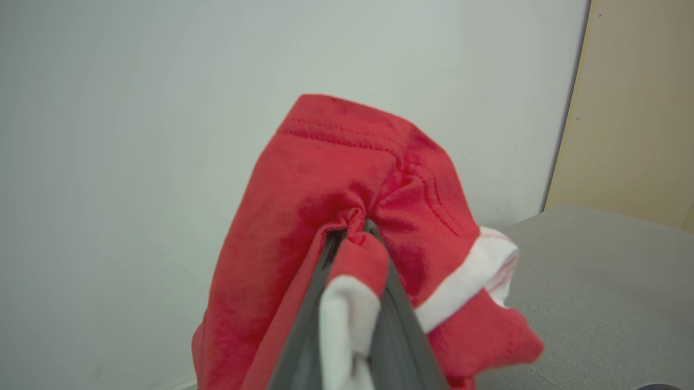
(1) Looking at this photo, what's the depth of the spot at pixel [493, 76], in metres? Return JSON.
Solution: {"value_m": 0.955}
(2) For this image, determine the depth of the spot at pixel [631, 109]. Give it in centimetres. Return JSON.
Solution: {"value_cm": 113.1}
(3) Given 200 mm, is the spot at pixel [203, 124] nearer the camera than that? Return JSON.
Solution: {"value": false}
